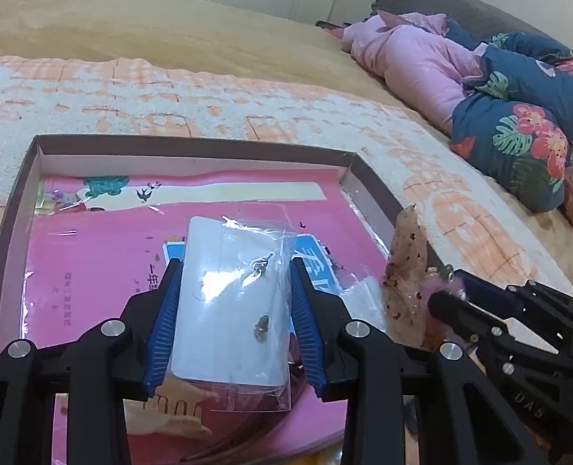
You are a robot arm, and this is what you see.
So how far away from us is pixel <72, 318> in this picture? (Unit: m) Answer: 0.144 m or so.
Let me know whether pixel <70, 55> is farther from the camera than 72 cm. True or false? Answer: False
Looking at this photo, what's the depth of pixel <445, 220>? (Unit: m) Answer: 0.379 m, roughly.
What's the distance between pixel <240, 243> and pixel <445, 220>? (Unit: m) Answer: About 0.341 m, straight-line.
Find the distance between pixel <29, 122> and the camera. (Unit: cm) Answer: Maybe 22.5 cm.
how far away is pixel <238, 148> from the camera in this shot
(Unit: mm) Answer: Estimated at 265 mm.
